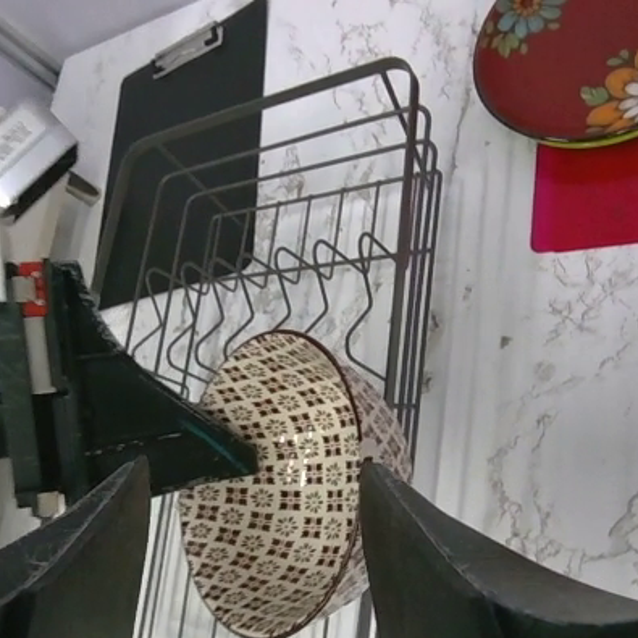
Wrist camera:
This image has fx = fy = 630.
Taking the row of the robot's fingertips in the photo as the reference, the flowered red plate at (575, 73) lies above it.
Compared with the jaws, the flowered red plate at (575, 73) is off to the right.
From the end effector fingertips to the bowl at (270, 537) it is 0.138 metres.
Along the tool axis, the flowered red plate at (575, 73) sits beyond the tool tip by 0.337 metres.
